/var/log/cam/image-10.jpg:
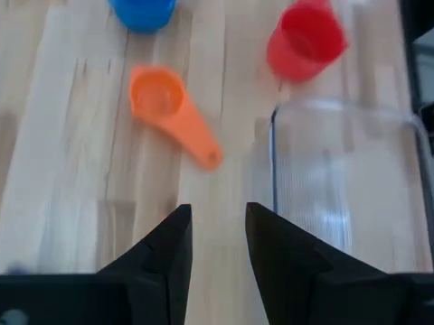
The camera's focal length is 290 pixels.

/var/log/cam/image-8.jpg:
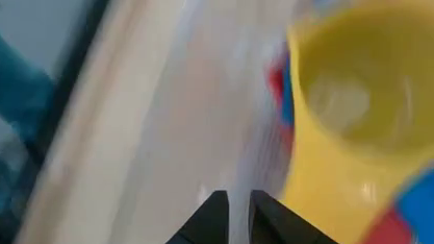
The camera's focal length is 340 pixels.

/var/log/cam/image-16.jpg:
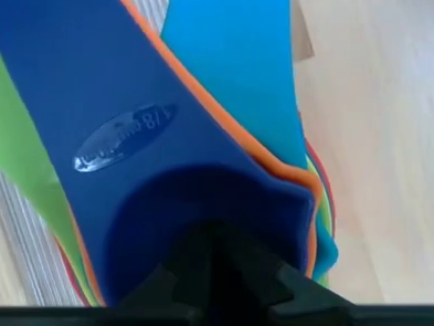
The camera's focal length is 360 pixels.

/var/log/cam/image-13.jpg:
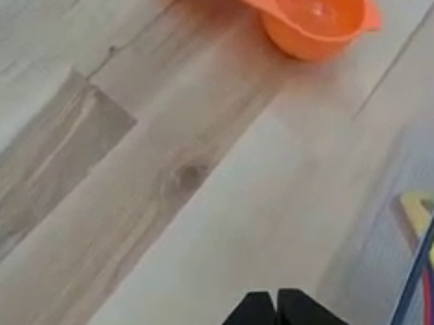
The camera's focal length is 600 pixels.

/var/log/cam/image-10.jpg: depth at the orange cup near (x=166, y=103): 0.329 m
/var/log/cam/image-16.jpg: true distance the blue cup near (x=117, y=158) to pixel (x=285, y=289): 0.051 m
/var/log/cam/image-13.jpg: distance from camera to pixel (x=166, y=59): 0.323 m
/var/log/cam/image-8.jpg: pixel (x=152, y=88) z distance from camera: 0.227 m
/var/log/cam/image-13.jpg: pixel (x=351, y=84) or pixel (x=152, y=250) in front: pixel (x=152, y=250)
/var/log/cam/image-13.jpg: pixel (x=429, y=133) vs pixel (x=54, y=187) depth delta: 0.107 m
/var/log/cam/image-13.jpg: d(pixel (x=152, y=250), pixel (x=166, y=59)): 0.106 m
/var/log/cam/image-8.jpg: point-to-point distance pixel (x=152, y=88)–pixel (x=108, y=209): 0.082 m
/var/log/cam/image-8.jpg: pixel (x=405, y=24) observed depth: 0.137 m
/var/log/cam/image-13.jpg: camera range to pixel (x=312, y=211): 0.317 m
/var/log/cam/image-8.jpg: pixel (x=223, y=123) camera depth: 0.212 m
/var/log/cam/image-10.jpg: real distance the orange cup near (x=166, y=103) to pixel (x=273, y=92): 0.141 m
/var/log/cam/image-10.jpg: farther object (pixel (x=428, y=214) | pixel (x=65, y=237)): pixel (x=428, y=214)
